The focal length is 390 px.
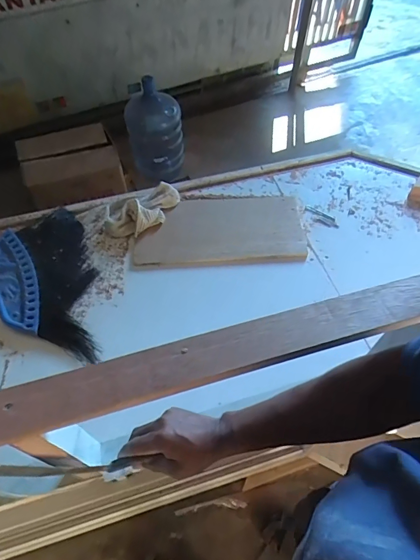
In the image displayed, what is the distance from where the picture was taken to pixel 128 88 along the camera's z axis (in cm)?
221.7

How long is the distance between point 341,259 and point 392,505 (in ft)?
1.911

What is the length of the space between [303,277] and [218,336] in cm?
44.4

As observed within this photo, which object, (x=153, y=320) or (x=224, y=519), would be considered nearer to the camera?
(x=153, y=320)

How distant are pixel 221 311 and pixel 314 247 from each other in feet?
0.827

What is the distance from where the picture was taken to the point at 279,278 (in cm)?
80.4

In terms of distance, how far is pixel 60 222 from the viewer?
0.874 meters

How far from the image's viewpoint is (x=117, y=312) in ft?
2.473

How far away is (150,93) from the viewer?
1893 millimetres

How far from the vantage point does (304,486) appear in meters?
1.238

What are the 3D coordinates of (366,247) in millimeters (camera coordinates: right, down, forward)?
(347, -71, 858)

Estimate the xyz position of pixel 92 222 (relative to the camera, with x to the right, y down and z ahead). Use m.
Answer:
(-0.267, -0.131, 0.880)

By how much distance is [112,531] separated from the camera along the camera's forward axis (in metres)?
1.191

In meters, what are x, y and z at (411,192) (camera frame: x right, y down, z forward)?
(0.490, -0.214, 0.942)

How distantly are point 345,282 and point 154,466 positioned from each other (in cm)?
51.6

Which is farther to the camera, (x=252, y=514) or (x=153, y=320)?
(x=252, y=514)

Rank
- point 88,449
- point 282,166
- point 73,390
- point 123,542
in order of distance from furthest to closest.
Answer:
point 123,542 > point 282,166 > point 88,449 > point 73,390

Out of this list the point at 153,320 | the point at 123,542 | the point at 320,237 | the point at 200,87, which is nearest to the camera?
the point at 153,320

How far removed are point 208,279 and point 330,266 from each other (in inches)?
10.12

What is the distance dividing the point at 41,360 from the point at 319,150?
7.343ft

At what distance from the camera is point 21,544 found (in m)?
1.136

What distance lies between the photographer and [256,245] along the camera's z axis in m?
0.846
